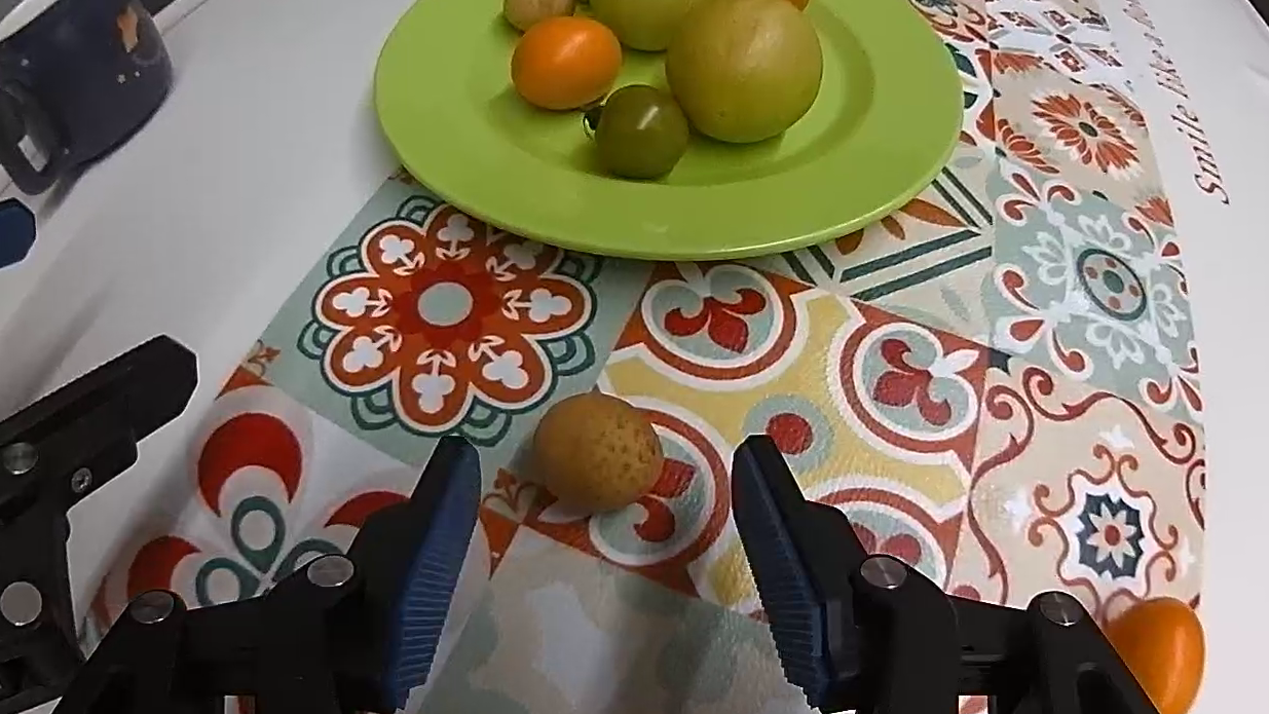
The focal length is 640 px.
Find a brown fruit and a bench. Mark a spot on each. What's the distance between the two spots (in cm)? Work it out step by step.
Brown fruit: pixel (599, 452), depth ≈ 12.4 cm
Bench: pixel (268, 231), depth ≈ 19.8 cm
Difference in the image plane ≈ 12.6 cm
Depth difference = 19.8 - 12.4 = 7.4 cm
Straight-line distance = √(difference in the image plane² + depth difference²) = √(12.6² + 7.4²) = 14.6 cm
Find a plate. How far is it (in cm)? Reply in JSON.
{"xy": [895, 108], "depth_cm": 19.6}
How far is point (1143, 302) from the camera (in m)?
0.160
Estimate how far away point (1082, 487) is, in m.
0.128
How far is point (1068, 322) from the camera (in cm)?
15.9
